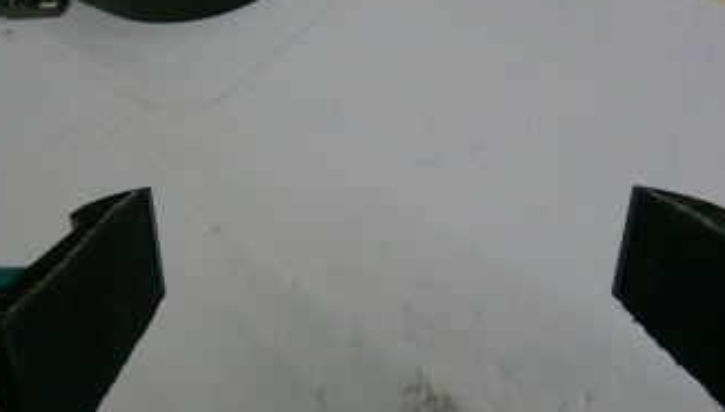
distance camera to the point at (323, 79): 25.5 cm
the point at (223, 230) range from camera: 20.1 cm
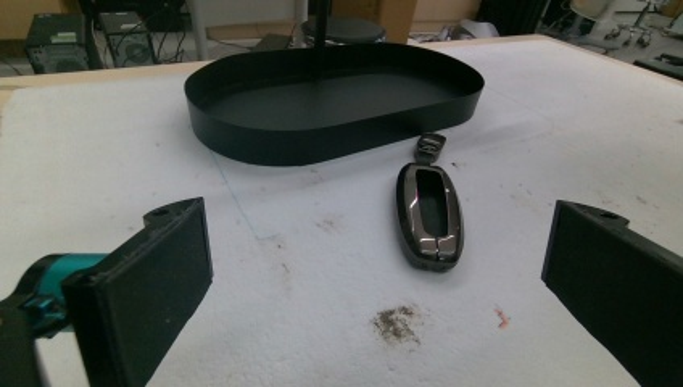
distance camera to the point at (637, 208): 26.4 cm
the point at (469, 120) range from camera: 35.6 cm
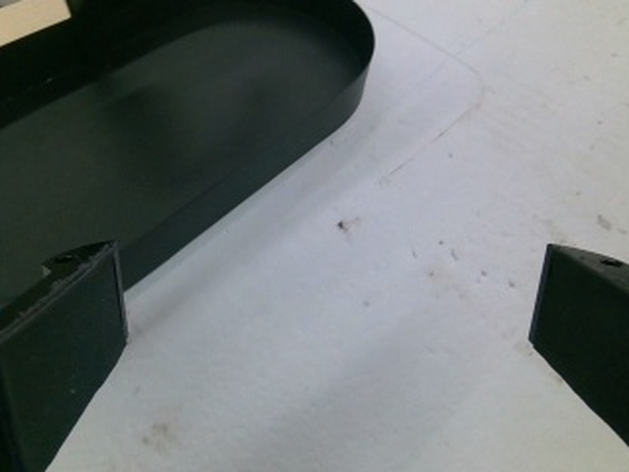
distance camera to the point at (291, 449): 16.9 cm
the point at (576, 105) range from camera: 29.8 cm
